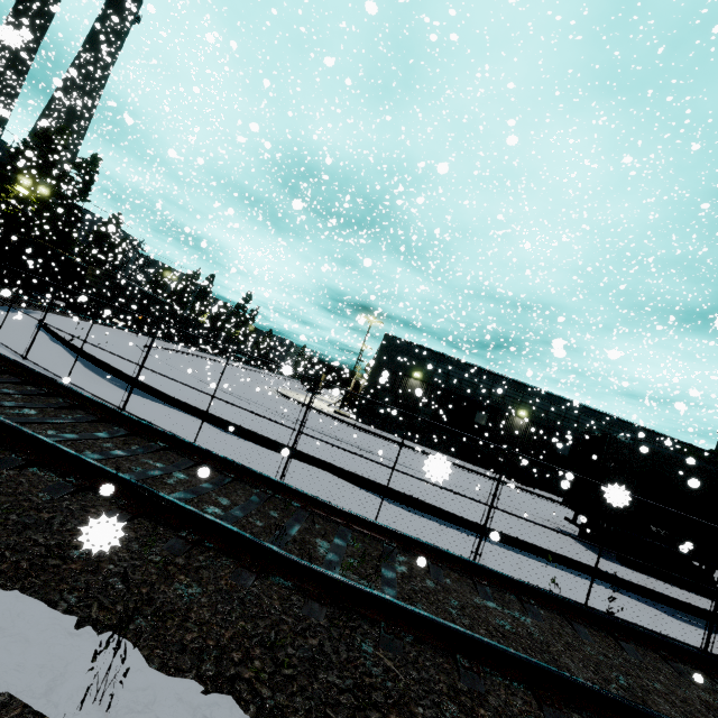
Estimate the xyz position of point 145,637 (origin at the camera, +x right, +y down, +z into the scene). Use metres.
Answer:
(-1.45, 1.89, 2.43)

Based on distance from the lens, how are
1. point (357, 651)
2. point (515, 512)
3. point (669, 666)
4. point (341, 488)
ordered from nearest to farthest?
1. point (357, 651)
2. point (669, 666)
3. point (341, 488)
4. point (515, 512)

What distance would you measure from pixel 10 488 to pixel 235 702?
2.90m

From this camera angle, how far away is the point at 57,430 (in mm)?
5184

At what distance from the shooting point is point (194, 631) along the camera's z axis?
102 inches

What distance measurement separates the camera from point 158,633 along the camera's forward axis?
249cm

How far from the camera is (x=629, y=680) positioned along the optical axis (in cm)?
404

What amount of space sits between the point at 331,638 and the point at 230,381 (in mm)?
25514

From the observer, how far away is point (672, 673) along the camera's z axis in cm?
459

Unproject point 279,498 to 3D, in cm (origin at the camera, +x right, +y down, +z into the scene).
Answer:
(-124, 220, 564)

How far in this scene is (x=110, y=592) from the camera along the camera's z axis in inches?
105

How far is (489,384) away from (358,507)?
26174mm

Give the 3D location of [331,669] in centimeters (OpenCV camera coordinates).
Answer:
(-20, 231, 267)

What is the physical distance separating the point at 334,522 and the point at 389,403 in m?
25.3

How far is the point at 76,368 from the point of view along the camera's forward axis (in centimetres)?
1141

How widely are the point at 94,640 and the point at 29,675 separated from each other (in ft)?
1.21

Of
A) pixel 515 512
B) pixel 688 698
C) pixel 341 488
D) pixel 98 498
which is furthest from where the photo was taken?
pixel 515 512

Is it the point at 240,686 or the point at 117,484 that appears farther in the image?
the point at 117,484

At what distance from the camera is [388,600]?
11.1ft

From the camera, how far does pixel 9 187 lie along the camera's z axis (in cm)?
3158

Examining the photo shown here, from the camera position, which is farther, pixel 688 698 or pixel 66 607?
pixel 688 698

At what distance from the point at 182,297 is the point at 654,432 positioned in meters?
71.6

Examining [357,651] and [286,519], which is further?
[286,519]
